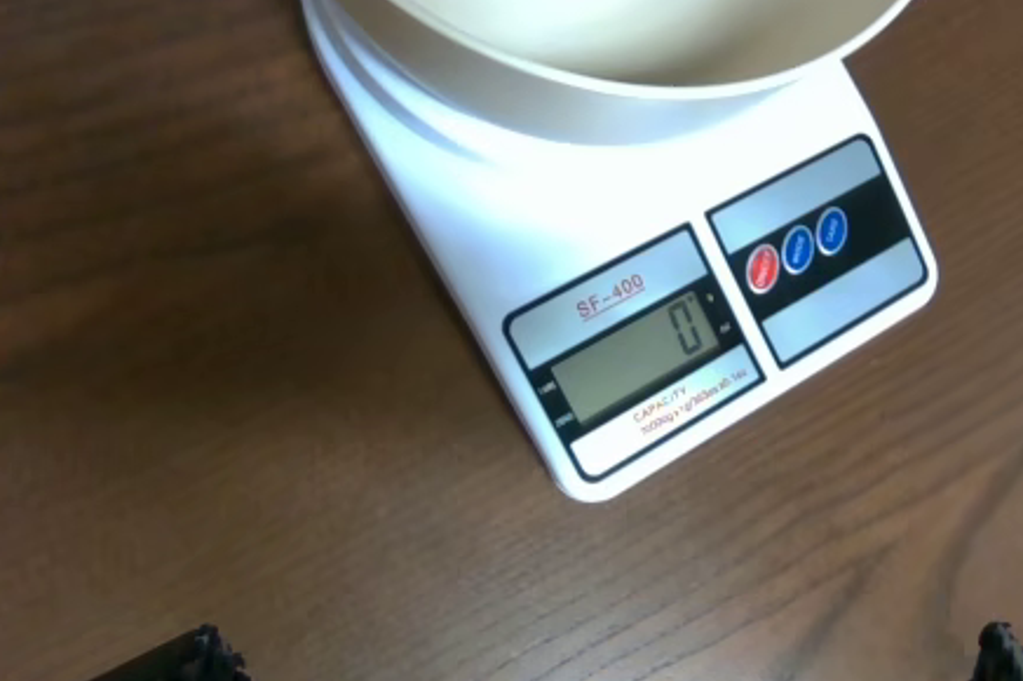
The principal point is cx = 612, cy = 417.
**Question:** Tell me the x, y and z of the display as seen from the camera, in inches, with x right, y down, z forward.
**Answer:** (0.6, -0.9, 9.1)

